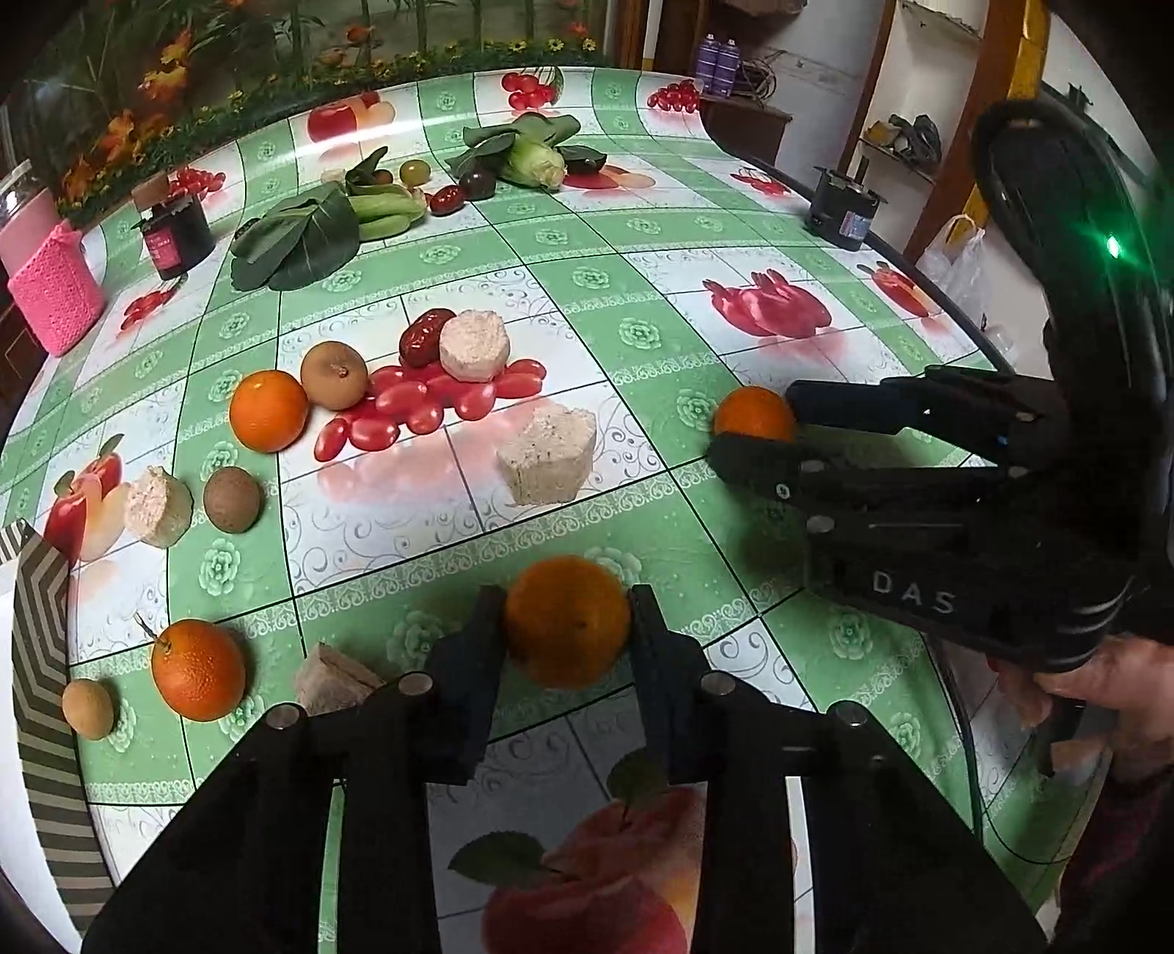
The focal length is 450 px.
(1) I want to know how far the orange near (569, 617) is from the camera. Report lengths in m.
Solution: Approx. 0.098 m
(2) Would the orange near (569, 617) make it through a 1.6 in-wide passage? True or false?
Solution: True
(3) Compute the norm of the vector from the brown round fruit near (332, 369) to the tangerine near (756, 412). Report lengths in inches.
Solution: Approx. 6.0 in
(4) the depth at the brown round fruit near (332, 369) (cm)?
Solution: Approx. 14.5 cm
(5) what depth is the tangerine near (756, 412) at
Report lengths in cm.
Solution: Approx. 14.7 cm
